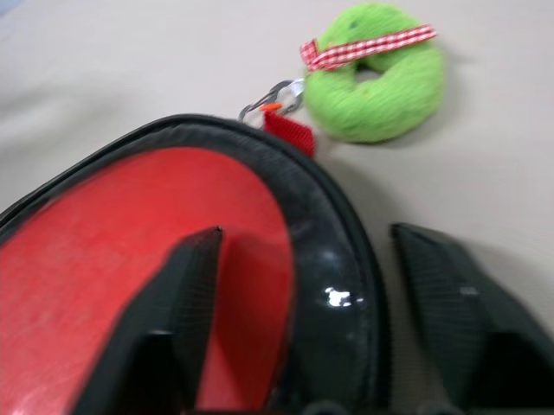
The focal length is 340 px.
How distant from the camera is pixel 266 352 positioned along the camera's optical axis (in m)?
0.09

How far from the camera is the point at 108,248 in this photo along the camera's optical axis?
128mm

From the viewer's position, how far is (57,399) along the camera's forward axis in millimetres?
99

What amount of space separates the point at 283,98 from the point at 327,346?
0.13 m

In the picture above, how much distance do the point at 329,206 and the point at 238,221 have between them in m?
0.03

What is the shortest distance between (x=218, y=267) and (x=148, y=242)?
0.04m

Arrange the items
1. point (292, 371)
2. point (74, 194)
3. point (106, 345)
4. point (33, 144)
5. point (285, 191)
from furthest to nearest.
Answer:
point (33, 144), point (74, 194), point (285, 191), point (292, 371), point (106, 345)

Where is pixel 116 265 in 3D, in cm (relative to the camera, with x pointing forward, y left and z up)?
(12.2, 5.6, -2.1)

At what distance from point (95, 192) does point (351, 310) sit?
4.91 inches

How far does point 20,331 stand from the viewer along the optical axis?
12.0 cm

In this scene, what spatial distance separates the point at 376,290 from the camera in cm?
8.5

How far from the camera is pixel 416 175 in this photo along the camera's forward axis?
0.13 metres

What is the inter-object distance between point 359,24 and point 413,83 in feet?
0.13

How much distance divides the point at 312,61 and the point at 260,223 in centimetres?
8.5

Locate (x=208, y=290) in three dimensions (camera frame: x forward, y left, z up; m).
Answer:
(0.084, 0.016, -0.021)

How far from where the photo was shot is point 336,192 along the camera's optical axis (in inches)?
4.06

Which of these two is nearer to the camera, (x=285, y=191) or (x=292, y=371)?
(x=292, y=371)

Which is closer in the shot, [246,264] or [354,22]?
[246,264]

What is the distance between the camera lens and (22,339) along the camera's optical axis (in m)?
0.12

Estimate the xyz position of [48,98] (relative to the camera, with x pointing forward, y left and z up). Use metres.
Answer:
(0.277, 0.184, 0.089)

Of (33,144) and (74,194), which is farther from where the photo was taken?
(33,144)

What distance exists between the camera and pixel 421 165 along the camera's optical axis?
0.13m

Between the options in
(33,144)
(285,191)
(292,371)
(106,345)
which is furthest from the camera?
(33,144)
